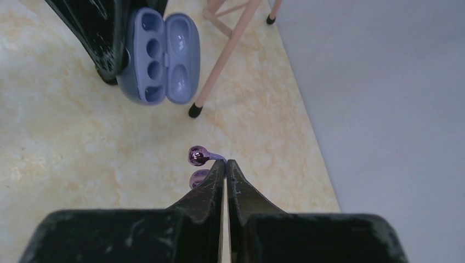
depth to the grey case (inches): 6.5
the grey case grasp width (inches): 1.9
